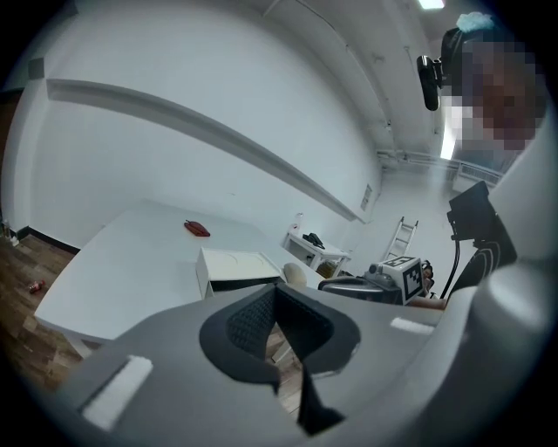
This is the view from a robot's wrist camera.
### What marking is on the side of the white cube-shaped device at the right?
A black and white square code pattern

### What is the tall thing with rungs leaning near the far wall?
A ladder

### what depth is the box seen at [231, 261] at
Roughly is fine. Answer in a sentence.
The camera's distance to the box seen at [231, 261] comes out to 0.4 metres.

### From the camera, how far is the point at [205, 218]? Roughly is fine. Answer in a sentence.
The estimated depth of the point at [205, 218] from the camera is 0.9 metres.

### Can you tell how far the point at [298, 211] is from the camera? Roughly is fine. Answer in a sentence.
Looking through the camera, the point at [298, 211] is about 1.7 metres away.

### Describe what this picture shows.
A wide-angle view past a black gripper shows a white table with a white box and a red object on it, in a white-walled room with a person whose face is blurred out at the upper right.

### distance from camera to the point at [341, 252]? Roughly is fine. Answer in a sentence.
The point at [341, 252] is at a depth of 1.7 metres.

